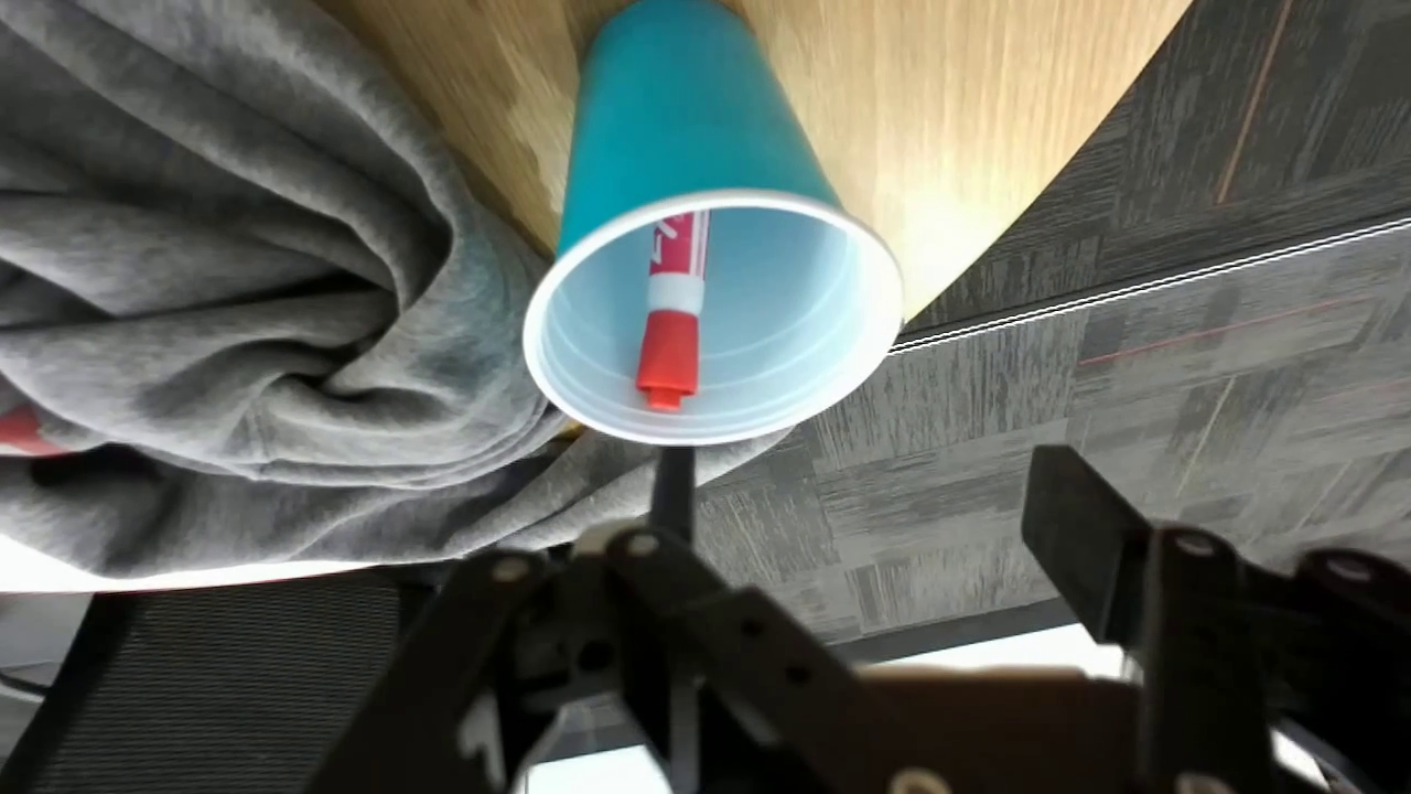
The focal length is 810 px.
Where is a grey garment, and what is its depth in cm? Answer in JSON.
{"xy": [267, 282], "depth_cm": 23.5}
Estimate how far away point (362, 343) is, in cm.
24.9
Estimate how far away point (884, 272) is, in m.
0.195
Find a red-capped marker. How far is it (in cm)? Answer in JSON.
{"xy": [668, 365], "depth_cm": 23.0}
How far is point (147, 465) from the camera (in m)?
0.339
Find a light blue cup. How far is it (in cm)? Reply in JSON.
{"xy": [688, 133], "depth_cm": 18.6}
